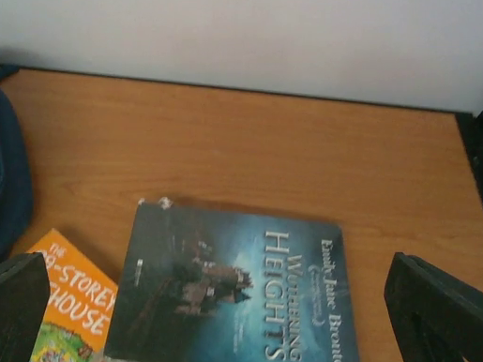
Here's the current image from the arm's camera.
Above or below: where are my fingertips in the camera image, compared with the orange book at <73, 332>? above
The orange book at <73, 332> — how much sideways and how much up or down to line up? 0.128 m left, then 0.222 m down
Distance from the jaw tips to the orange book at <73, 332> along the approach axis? approximately 0.148 m
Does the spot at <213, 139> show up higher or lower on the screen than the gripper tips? higher
